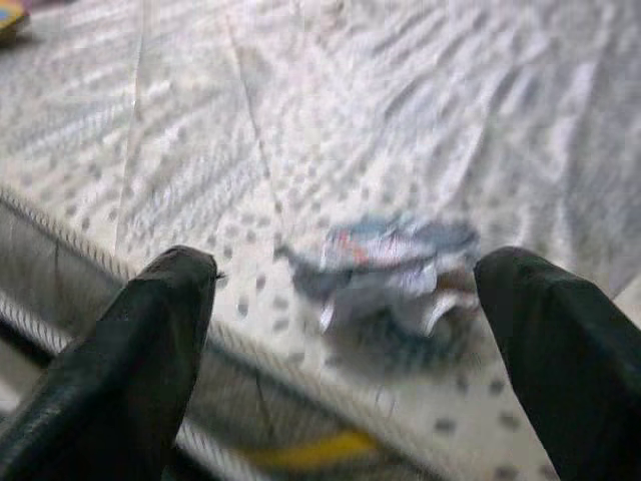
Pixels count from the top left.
Is the crumpled wrapper located at (x=395, y=265) nearer than 8 centimeters to the camera or not? Answer: no
Looking at this photo, what's the depth of the spot at pixel (x=475, y=188) in cm? Answer: That's 28.0 centimeters.
Depth to the spot at pixel (x=64, y=266), please. Give it in cm. Answer: That's 24.1 centimeters.
Who's farther from the camera here, the spot at pixel (x=611, y=102) or the spot at pixel (x=271, y=402)? Answer: My answer is the spot at pixel (x=611, y=102).
Kindly provide the distance between the crumpled wrapper located at (x=395, y=265) and the spot at pixel (x=294, y=178). Give it in cm. Answer: About 12.1 centimeters.
Checking: how far is the spot at pixel (x=294, y=178) from my camera right now in cm? Answer: Roughly 28.3 centimeters from the viewpoint.
Work out how far the spot at pixel (x=83, y=299) is from the camera's viewpoint. Give it in cm. Answer: I'd say 23.5 centimeters.
